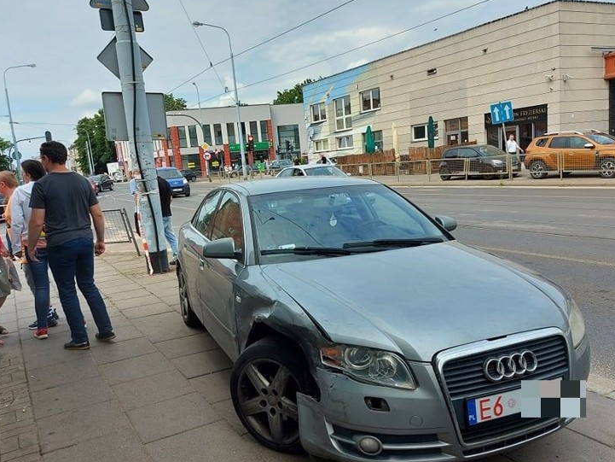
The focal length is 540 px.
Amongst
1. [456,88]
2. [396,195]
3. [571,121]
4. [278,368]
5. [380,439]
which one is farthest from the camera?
[456,88]

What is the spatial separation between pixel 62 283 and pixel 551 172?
21.1 meters

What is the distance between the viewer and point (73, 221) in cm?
489

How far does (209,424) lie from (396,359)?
166 centimetres

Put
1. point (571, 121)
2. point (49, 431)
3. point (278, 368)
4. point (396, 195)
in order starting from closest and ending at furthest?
point (278, 368) → point (49, 431) → point (396, 195) → point (571, 121)

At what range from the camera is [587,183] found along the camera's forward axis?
19.4 metres

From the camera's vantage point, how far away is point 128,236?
43.2ft

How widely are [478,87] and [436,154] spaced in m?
4.73

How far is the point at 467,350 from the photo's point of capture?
7.93 feet

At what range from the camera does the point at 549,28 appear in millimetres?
28062

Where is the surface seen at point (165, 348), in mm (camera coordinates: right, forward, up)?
(-1354, 5084, -1119)

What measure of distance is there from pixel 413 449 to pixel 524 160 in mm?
23281

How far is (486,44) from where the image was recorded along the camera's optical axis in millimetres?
32065

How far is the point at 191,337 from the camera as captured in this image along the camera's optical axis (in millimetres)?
5345

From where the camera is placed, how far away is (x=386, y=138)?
138ft

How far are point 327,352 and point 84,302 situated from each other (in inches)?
223

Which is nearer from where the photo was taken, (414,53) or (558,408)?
(558,408)

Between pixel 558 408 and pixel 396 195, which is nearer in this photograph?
pixel 558 408

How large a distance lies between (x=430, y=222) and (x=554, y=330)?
1686 mm

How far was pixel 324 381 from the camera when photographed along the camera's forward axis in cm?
257

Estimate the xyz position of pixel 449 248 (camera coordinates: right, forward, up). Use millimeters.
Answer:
(970, 3695, -118)

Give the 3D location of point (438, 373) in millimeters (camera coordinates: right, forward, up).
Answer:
(585, 2387, -635)

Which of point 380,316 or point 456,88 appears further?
point 456,88
